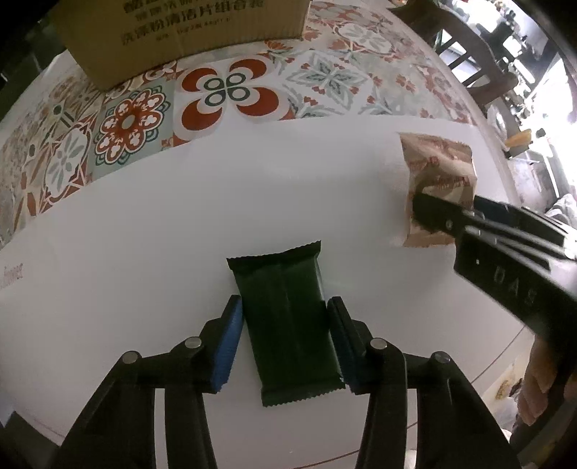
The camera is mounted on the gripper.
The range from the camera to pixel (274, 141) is 14 cm.
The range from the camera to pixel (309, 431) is 11 cm.
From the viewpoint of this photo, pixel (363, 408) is 11 cm away.
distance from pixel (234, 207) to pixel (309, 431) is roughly 16 cm
